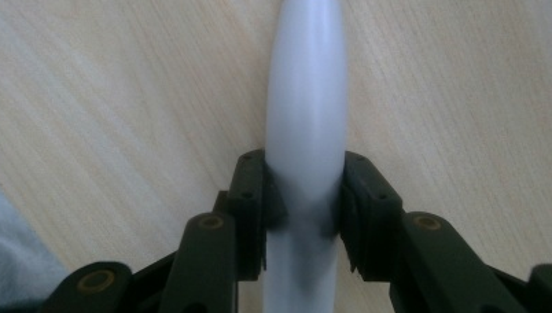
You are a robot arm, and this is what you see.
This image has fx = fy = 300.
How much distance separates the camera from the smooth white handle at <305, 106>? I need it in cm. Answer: Approximately 8.2 centimeters
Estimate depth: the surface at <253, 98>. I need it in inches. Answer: Approximately 4.4 inches
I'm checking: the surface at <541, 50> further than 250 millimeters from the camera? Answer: No
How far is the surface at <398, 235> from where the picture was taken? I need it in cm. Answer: Approximately 7.2 centimeters
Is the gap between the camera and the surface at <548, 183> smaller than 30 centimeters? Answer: Yes
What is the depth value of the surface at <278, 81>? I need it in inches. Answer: Approximately 3.3 inches
